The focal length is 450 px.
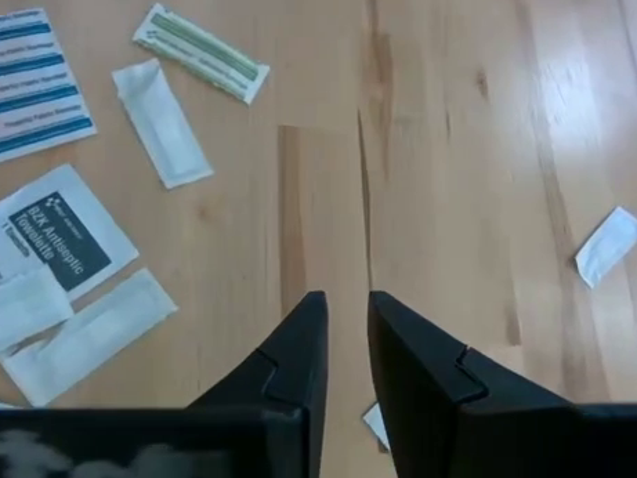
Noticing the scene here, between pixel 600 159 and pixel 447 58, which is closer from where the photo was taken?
pixel 447 58

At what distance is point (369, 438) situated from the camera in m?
0.200

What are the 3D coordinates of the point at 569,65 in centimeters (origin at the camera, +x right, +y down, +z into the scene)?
(16.8, -11.6, 30.0)

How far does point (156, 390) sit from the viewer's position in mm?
176

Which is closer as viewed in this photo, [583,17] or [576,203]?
[576,203]

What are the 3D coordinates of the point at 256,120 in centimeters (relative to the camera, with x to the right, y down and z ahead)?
(-3.0, -5.7, 21.6)

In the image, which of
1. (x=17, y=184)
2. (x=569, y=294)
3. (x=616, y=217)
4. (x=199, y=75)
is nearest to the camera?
(x=17, y=184)

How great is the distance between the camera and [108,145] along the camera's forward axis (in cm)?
19.1

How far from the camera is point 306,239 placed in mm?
211

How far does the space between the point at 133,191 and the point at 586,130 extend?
0.276 metres

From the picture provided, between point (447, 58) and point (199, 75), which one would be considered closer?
point (199, 75)

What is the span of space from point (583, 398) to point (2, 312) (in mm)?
279

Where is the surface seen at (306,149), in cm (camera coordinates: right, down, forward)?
(-0.6, -4.4, 22.2)

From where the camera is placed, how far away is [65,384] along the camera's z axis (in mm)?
166

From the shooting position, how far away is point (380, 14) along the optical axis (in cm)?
25.6

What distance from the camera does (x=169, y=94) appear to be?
0.205 m

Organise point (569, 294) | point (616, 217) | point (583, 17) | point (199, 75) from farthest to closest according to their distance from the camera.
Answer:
1. point (583, 17)
2. point (616, 217)
3. point (569, 294)
4. point (199, 75)

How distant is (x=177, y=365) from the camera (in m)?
0.181

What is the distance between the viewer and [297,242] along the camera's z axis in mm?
210

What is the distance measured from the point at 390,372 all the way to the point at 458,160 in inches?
7.51

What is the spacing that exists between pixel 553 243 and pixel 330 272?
0.140 m

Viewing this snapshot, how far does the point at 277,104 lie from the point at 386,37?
8.2cm

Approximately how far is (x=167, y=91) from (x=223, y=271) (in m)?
0.086
